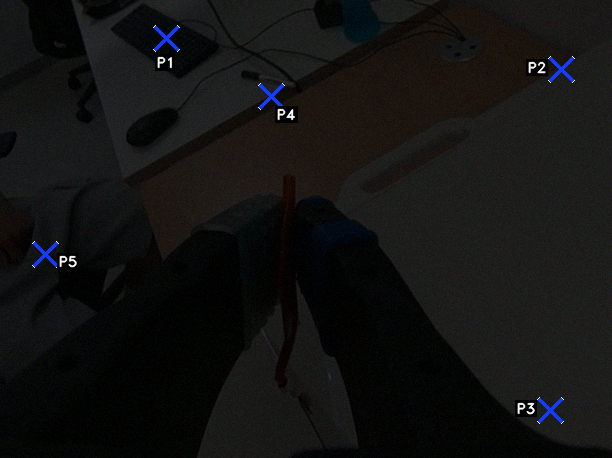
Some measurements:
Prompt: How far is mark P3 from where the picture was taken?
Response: About 26.4 cm.

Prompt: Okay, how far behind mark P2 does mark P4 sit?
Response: About 47.6 cm.

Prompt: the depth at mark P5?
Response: About 107.3 cm.

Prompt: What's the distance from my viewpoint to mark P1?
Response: About 111.2 cm.

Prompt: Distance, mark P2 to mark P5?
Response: About 105.0 cm.

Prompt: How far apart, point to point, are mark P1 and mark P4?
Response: About 40.1 cm.

